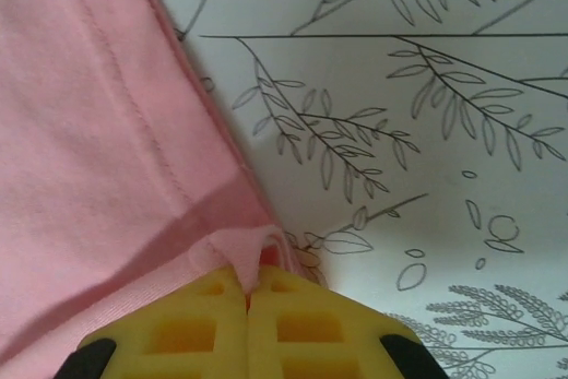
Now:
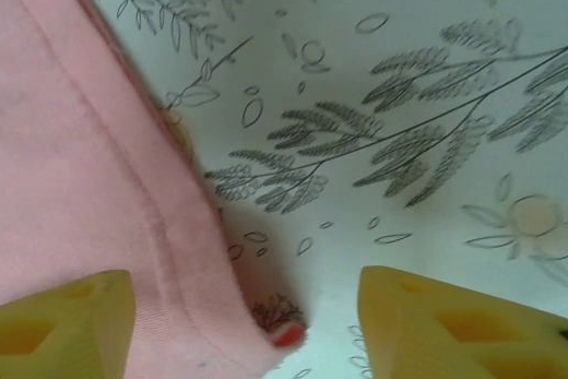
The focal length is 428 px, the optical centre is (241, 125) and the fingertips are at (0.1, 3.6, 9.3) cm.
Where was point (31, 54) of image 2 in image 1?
[130, 154]
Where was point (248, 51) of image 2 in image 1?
[418, 209]
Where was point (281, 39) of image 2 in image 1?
[464, 205]
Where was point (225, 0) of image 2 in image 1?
[398, 144]
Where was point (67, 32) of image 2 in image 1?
[185, 138]
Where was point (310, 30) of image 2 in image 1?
[506, 202]
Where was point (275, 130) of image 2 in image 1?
[438, 302]
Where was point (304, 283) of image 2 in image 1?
out of view
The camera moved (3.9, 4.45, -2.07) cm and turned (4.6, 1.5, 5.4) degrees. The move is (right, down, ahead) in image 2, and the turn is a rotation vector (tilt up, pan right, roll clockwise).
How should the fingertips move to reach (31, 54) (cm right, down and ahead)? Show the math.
Same point in image 1: (130, 154)
Lens distortion: small
With the camera's turn undone = (130, 154) rotated by (-4.6, -1.5, -5.4) degrees = (122, 200)
Shift in y = 200 − 54 = 146 px
Pixels from centre = 200 − 125 = 75 px
Depth = (focal length × move down − pixels from centre × move ahead) / shift = (428 × 4.45 − 75 × (-2.07)) / 146 = (1904.6 − (-155.25)) / 146 = 2059.85 / 146 = 14.1 cm
Right of the camera = (x − centre x) × depth / focal length = (31 − 241) × 14.1 / 428 = -6.9 cm
Down from the camera = (y − centre y) × depth / focal length = (54 − 125) × 14.1 / 428 = -2.3 cm
From the fingertips = (right, down, depth) − fingertips = (-6.9, -2.3, 14.1) − (0.1, 3.6, 9.3) = (-7.0, -5.9, 4.8) cm
Between the fingers? no
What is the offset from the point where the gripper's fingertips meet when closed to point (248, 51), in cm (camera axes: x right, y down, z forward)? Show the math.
Same point in image 1: (418, 209)
Lens distortion: small
With the camera's turn undone = (418, 209) rotated by (-4.6, -1.5, -5.4) degrees = (417, 227)
Shift in y = 227 − 51 = 176 px
Pixels from centre = 227 − 125 = 102 px
Depth = (focal length × move down − pixels from centre × move ahead) / shift = (428 × 4.45 − 102 × (-2.07)) / 176 = (1904.6 − (-211.14)) / 176 = 2115.74 / 176 = 12.0 cm
Right of the camera = (x − centre x) × depth / focal length = (248 − 241) × 12.0 / 428 = 0.2 cm
Down from the camera = (y − centre y) × depth / focal length = (51 − 125) × 12.0 / 428 = -2.1 cm
From the fingertips = (right, down, depth) − fingertips = (0.2, -2.1, 12.0) − (0.1, 3.6, 9.3) = (0.1, -5.7, 2.7) cm
Between the fingers? no
